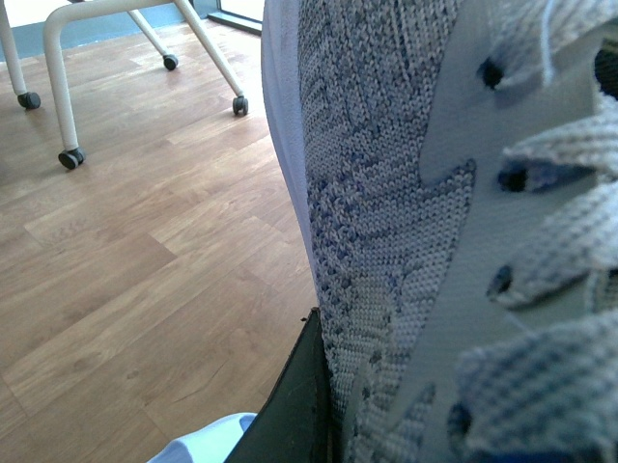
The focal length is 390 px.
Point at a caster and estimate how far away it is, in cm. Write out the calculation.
Pixel: (71, 159)
Endpoints: (63, 165), (80, 148)
Apparent span = √((80 - 63)² + (165 - 148)²) = 24 px
Real span ≈ 6.0 cm
Distance = focal length · real span / apparent span = 390 · 6.0 / 24 = 97.5 cm
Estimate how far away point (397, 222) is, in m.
0.067
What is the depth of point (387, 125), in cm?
6.7
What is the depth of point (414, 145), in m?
0.065
